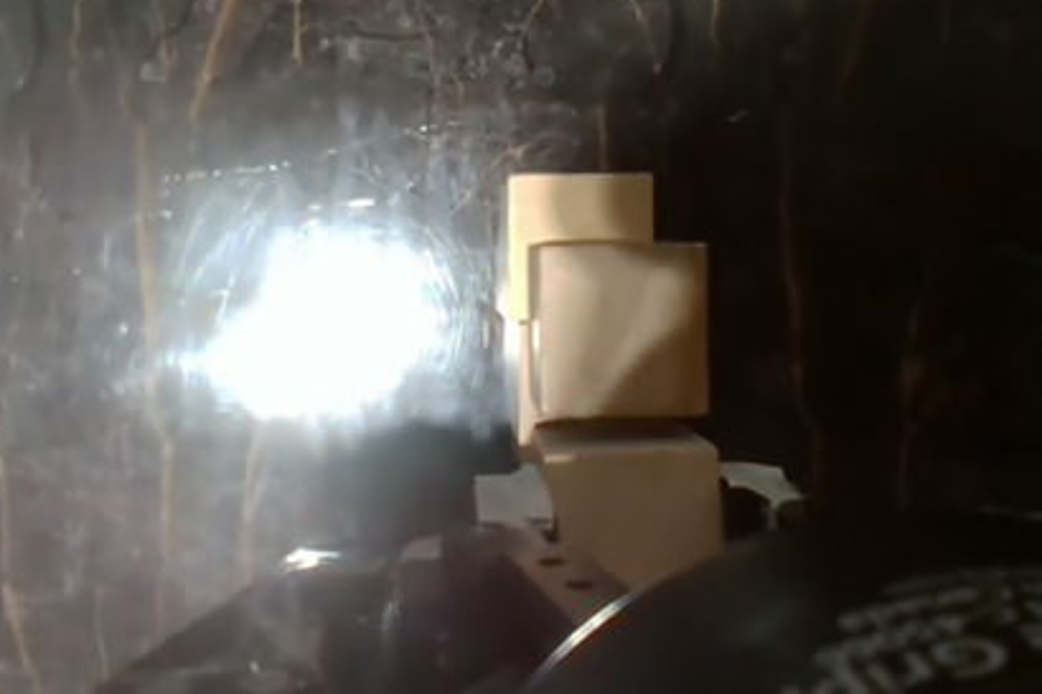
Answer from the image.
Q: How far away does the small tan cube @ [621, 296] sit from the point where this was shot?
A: 20.2 cm
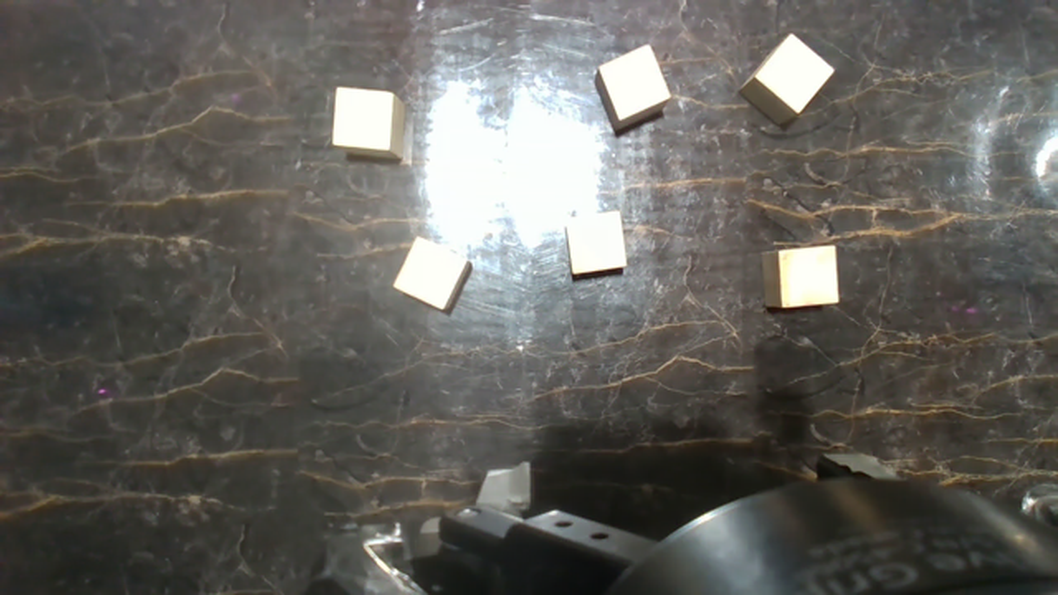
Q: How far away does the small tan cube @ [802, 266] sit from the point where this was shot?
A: 39.4 cm
